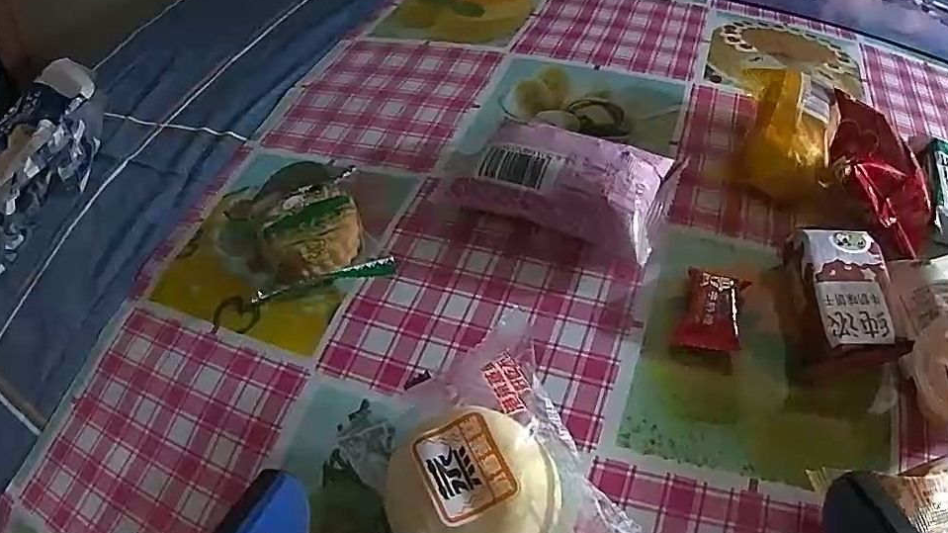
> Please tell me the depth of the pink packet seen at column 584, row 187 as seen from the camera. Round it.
About 10 inches from the camera.
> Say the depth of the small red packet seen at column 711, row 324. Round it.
10 inches.
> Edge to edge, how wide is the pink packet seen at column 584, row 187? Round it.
About 2 inches.
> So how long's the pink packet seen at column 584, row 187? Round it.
I make the pink packet seen at column 584, row 187 about 4 inches.
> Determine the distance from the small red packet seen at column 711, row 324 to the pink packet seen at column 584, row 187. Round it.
3 inches or so.
